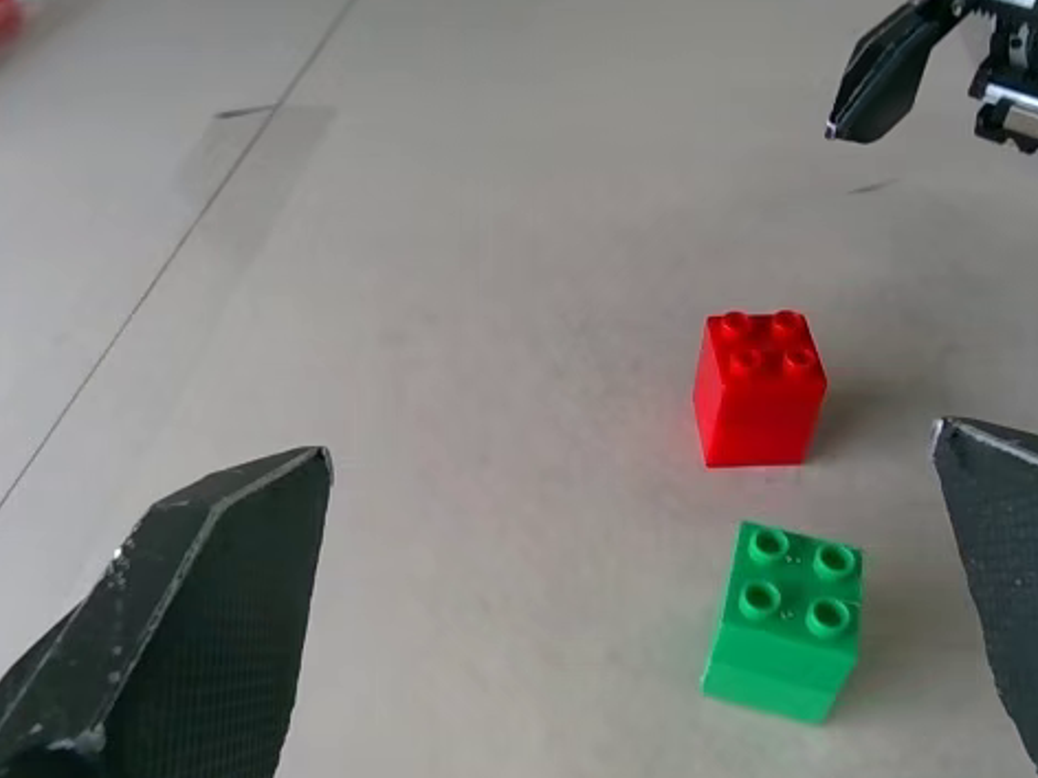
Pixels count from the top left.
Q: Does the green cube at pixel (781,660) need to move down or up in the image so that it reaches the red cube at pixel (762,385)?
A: up
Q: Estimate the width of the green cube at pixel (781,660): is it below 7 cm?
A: yes
